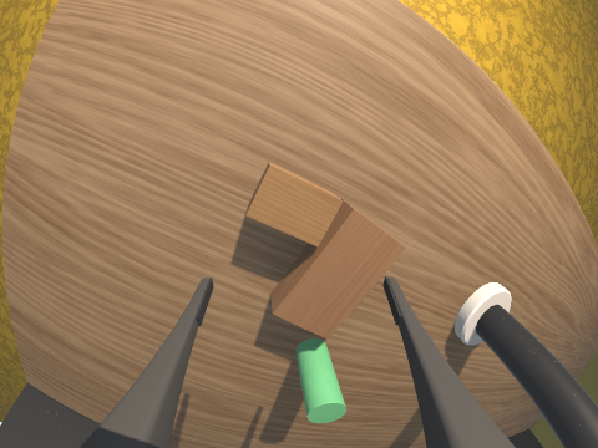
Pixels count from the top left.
How much is the distance from point (441, 128) to the block at (293, 204) (m)?
Answer:
0.15 metres
Tell me: point (231, 443) or point (355, 187), which is nearer the camera?
Answer:
point (355, 187)
In this picture, how far from the camera is the cylinder at (319, 382) (m)?
Answer:
0.21 metres
Tell me the distance from the camera to the block at (293, 204). Answer in m.
Answer:
0.19 metres
Tell me the distance between point (355, 187) and the cylinder at (319, 382). Answer in m.
Answer:
0.17 metres
Looking at this photo, what's the depth of point (131, 261) (m)?
Answer:
0.21 metres
Tell me which of point (185, 11) and point (474, 74) sits nearer to the lens.
Answer:
point (185, 11)
Point (441, 128) — depth (m)?
Answer:
0.21 metres
